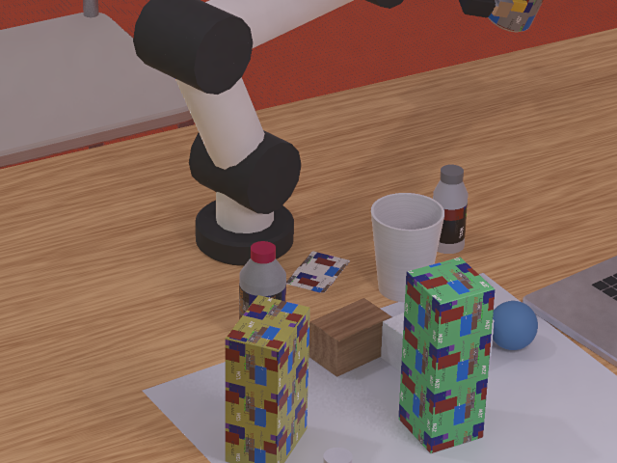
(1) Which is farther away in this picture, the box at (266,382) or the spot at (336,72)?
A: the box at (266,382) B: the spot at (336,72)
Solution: B
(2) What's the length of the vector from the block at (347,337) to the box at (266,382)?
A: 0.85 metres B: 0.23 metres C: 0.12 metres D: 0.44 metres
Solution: B
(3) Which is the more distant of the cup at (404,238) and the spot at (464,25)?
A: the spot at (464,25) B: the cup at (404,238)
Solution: A
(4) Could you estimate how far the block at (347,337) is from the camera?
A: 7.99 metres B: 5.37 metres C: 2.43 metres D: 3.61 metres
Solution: C
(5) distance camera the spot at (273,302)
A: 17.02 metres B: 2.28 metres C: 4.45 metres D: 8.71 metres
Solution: B
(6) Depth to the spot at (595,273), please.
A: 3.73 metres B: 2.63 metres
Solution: B
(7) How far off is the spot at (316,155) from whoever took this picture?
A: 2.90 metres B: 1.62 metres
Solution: A
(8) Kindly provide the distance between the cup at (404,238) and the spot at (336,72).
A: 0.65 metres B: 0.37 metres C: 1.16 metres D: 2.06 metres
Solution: D
